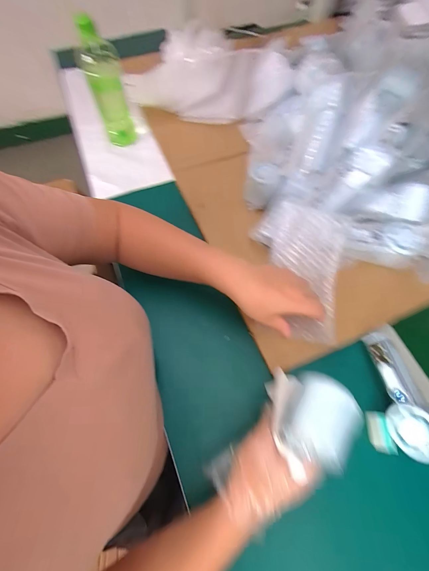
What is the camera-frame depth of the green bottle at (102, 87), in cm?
51.5
